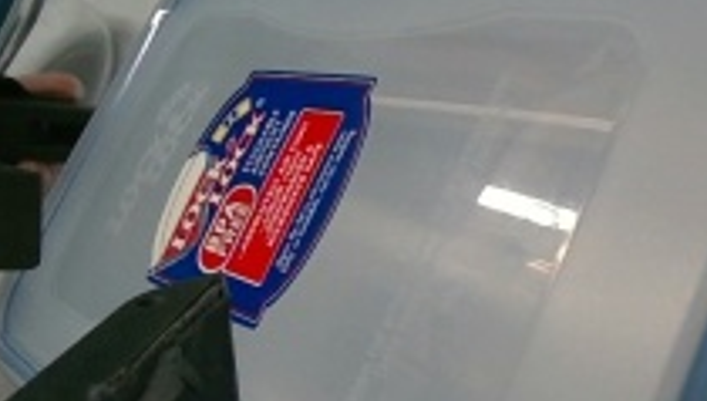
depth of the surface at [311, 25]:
16.6cm
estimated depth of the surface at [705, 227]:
8.8cm
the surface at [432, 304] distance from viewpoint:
11.0cm
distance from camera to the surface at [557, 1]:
12.1cm
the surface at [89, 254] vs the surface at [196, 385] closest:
the surface at [196, 385]
